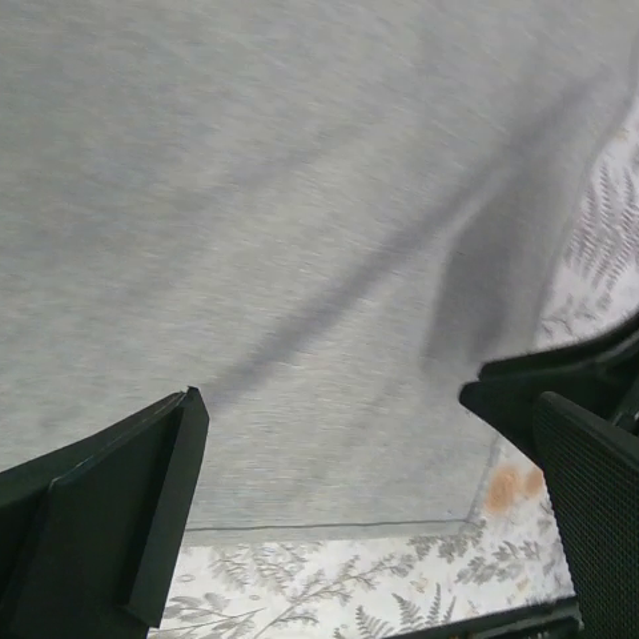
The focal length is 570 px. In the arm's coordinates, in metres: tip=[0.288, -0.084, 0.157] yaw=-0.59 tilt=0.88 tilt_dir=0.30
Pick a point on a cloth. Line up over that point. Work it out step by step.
Cloth: pixel (157, 196)
Spot straight below the gripper: (178, 308)
Gap right in the picture ≈ -0.006 m
Gap up in the picture ≈ 0.050 m
Picture right, in the arm's axes = (cos(yaw), sin(yaw)) = (cos(-0.59), sin(-0.59)) = (0.831, -0.556)
Picture up, in the arm's axes = (-sin(yaw), cos(yaw)) = (0.556, 0.831)
Move = gap right × picture right + gap up × picture up = -0.006 × (0.831, -0.556) + 0.050 × (0.556, 0.831) = (0.023, 0.045) m
New position = tip + move = (0.288, -0.084) + (0.023, 0.045) = (0.311, -0.039) m
Distance to move = √(0.023² + 0.045²) = 0.051 m
Already lined up (within 0.02 m)? 0.051 ≥ 0.02, so no
